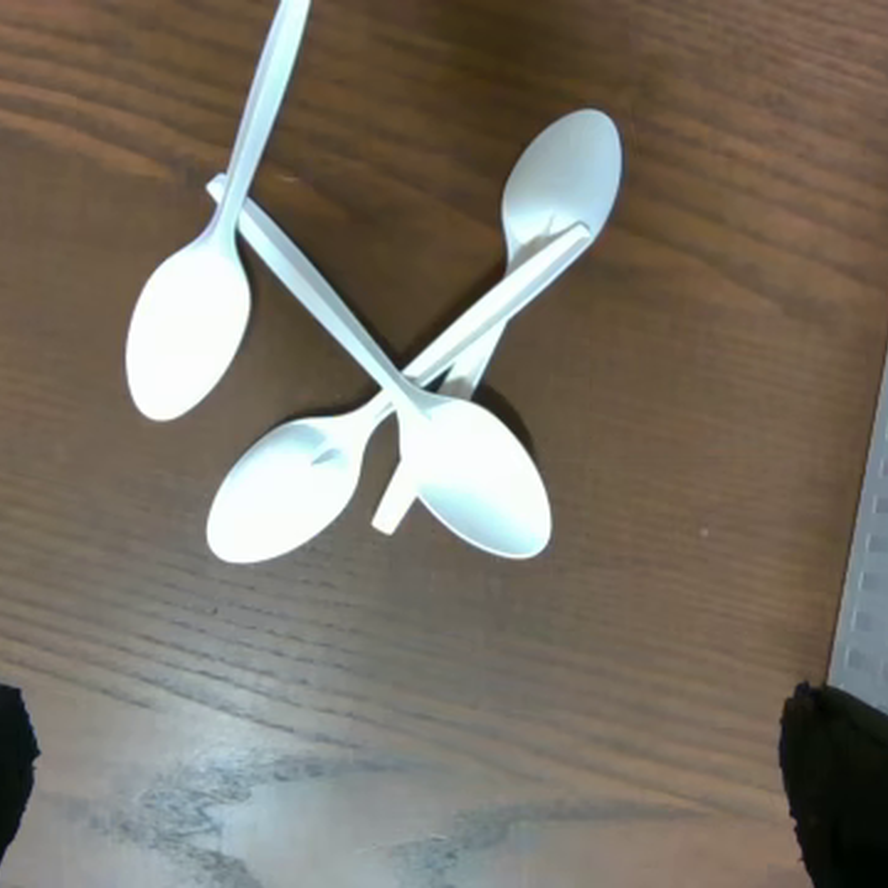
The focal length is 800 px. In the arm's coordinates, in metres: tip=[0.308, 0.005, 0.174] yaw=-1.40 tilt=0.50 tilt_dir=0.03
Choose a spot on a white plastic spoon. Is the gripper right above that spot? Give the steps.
White plastic spoon: pixel (284, 494)
Spot straight below the gripper: (351, 563)
Offset right in the picture ≈ -0.023 m
Offset up in the picture ≈ 0.023 m
Picture right, in the arm's axes = (cos(yaw), sin(yaw)) = (cos(-1.40), sin(-1.40)) = (0.170, -0.985)
Picture up, in the arm's axes = (-sin(yaw), cos(yaw)) = (0.985, 0.170)
Move = offset right · picture right + offset up · picture up = -0.023 · (0.170, -0.985) + 0.023 · (0.985, 0.170) = (0.019, 0.027) m
Target = tip + move = (0.308, 0.005) + (0.019, 0.027) = (0.327, 0.032) m
Distance to move = √(0.019² + 0.027²) = 0.033 m
Lined up (within 0.02 m)? 0.033 ≥ 0.02, so no
